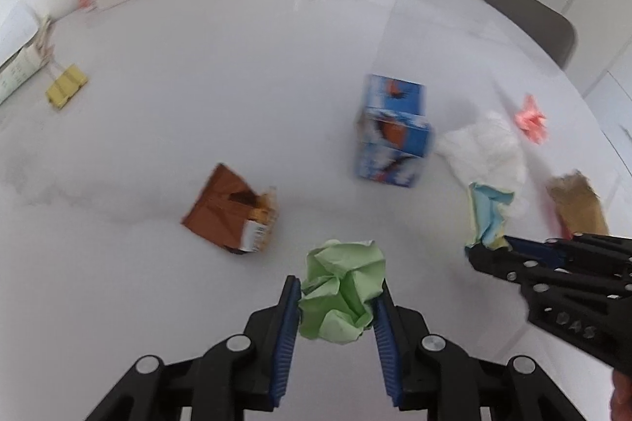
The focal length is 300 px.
Is the green paper ball located at (341,292) more than 0.69 inches wide, edge to edge? (yes/no) yes
i need the depth for the green paper ball located at (341,292)
(Unit: inches) approx. 4.3 inches
The white table located at (144,172) to the green paper ball located at (341,292), how far? (Unit: inches) approx. 7.5 inches
